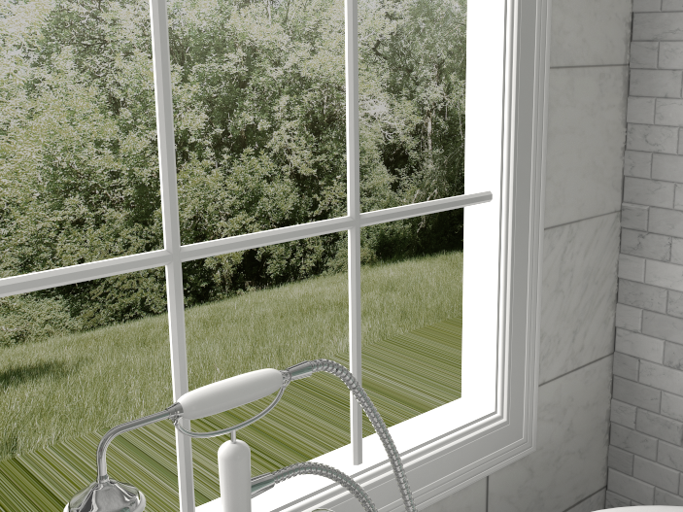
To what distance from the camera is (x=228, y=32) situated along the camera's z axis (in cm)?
715

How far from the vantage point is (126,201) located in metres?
6.85

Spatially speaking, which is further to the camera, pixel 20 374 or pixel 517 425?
pixel 20 374

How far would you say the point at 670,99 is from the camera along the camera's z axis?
200cm

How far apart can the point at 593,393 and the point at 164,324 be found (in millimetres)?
5488

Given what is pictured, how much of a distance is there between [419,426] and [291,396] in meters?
5.81

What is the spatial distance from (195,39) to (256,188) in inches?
54.7

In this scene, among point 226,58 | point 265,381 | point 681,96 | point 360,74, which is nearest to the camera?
point 265,381

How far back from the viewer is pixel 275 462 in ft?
21.2

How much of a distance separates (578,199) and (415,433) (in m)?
0.68

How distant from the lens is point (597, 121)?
202cm

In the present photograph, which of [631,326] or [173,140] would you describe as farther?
[631,326]

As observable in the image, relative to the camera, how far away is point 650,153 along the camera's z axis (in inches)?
81.4

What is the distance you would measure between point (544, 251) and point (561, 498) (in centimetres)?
68

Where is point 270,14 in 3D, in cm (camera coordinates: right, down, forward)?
(-61, -208, 738)

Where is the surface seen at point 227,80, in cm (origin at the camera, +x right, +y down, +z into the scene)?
(-95, -147, 723)

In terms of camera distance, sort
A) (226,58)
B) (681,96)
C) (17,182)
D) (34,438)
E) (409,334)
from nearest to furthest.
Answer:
(681,96)
(17,182)
(34,438)
(226,58)
(409,334)

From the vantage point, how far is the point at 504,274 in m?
1.89

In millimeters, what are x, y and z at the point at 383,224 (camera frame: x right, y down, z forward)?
(424, -315, 8679)

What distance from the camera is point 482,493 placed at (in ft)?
6.51

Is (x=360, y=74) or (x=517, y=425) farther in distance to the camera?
(x=360, y=74)

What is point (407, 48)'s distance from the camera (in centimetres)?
846

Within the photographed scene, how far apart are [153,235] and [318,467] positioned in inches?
231
